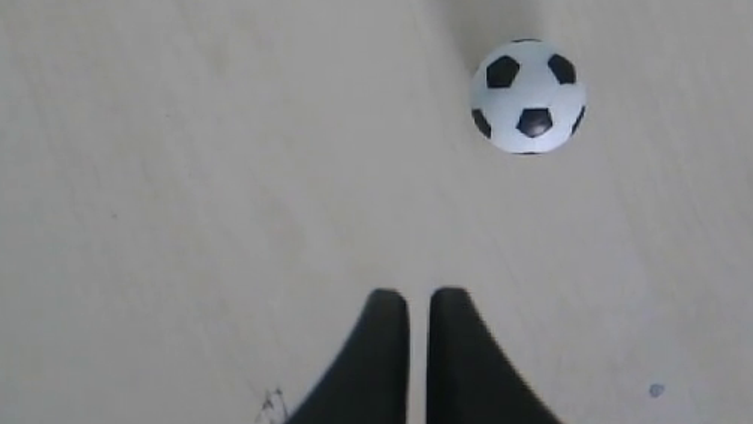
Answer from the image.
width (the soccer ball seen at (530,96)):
34 millimetres
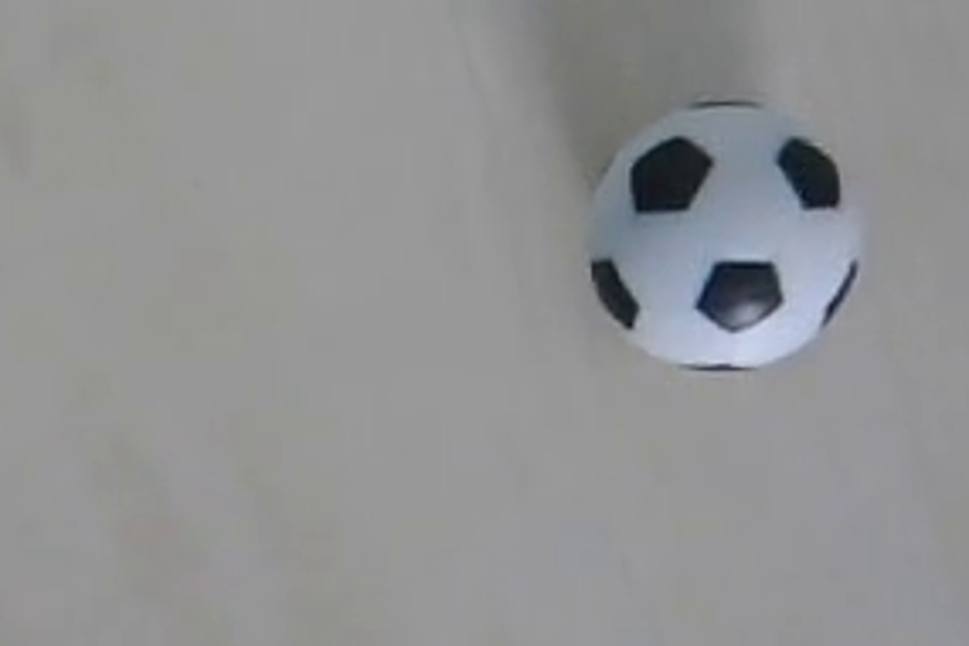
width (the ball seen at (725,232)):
35 millimetres
